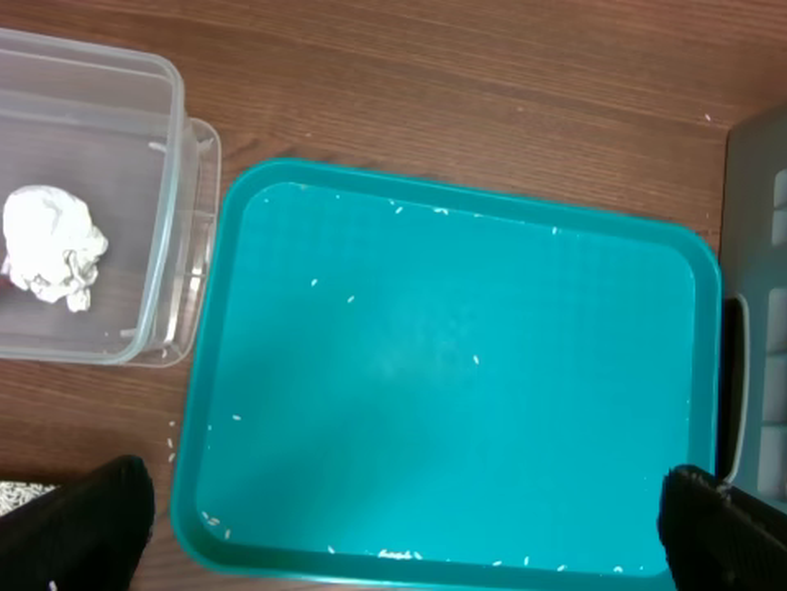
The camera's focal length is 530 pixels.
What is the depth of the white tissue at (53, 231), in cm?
36.2
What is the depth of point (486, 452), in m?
0.414
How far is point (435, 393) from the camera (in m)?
0.414
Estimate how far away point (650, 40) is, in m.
0.484
